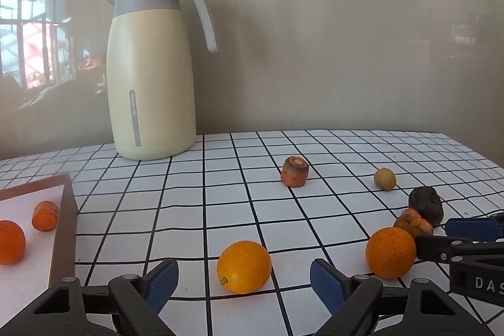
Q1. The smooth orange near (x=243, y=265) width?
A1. Around 3.6 centimeters

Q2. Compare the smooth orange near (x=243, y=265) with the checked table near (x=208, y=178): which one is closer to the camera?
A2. The smooth orange

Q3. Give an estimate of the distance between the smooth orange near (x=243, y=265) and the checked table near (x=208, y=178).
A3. Around 18.3 centimeters

